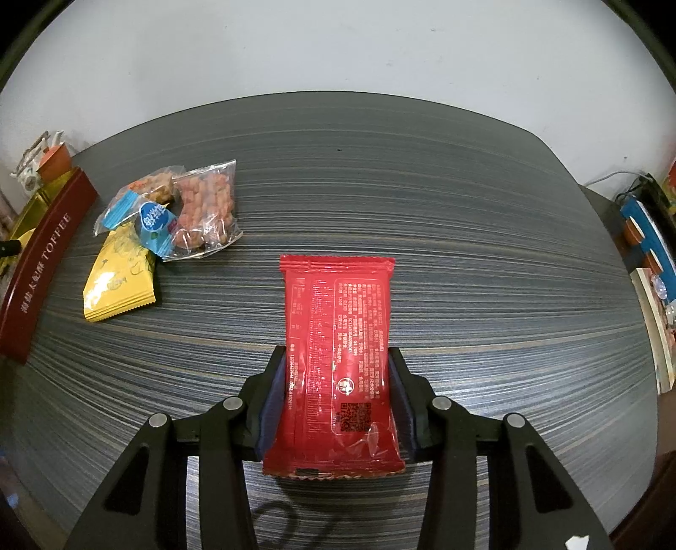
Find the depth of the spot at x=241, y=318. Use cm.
Depth: 13.9 centimetres.

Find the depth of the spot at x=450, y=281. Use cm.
I'd say 15.4 centimetres.

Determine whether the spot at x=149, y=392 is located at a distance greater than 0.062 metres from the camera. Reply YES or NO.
YES

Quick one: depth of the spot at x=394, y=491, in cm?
Looks like 9.5 centimetres.

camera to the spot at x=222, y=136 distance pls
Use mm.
Estimated at 247 millimetres.

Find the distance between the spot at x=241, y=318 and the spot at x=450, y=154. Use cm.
25.3 centimetres

